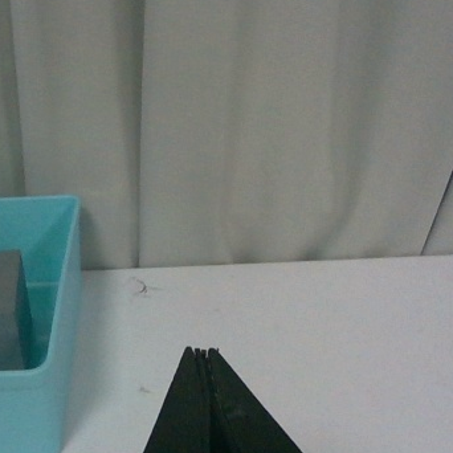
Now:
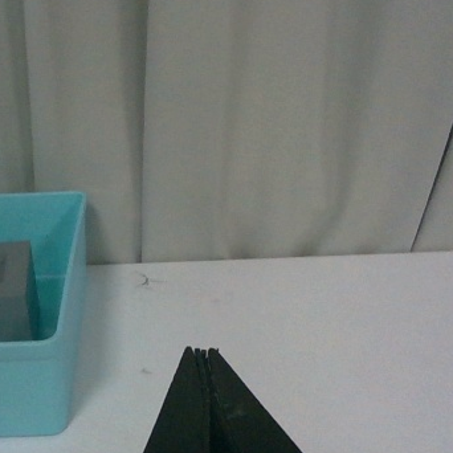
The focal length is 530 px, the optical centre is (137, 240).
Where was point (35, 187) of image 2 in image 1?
[25, 190]
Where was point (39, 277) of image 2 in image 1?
[30, 285]
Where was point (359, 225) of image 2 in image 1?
[368, 228]
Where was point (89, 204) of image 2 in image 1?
[83, 208]
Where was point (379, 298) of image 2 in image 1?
[389, 306]
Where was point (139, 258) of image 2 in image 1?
[137, 264]
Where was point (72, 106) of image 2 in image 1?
[63, 105]
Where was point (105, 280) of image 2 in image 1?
[101, 286]
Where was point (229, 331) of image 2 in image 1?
[231, 340]
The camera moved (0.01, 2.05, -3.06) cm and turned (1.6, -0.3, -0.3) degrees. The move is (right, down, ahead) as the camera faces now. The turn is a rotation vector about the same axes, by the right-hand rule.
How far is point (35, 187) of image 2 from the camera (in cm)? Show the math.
Match in image 1: (25, 190)
Lens distortion: small
Corrected for the turn = (25, 190) rotated by (-1.6, 0.3, 0.3) degrees = (28, 204)
Disparity in y = 204 - 187 = 17 px
Pixels from centre = 204 - 240 = -36 px
Depth = (focal length · move down - pixels from centre · move ahead) / disparity = (530 · 2.05 - (-36) · (-3.06)) / 17 = (1086.5 - 110.16) / 17 = 976.34 / 17 = 57.4 cm
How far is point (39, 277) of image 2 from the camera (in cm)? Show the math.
Match in image 1: (30, 285)
Lens distortion: small
Corrected for the turn = (30, 285) rotated by (-1.6, 0.3, 0.3) degrees = (32, 299)
Disparity in y = 299 - 277 = 22 px
Pixels from centre = 299 - 240 = 59 px
Depth = (focal length · move down - pixels from centre · move ahead) / disparity = (530 · 2.05 - 59 · (-3.06)) / 22 = (1086.5 - (-180.54)) / 22 = 1267.04 / 22 = 57.6 cm
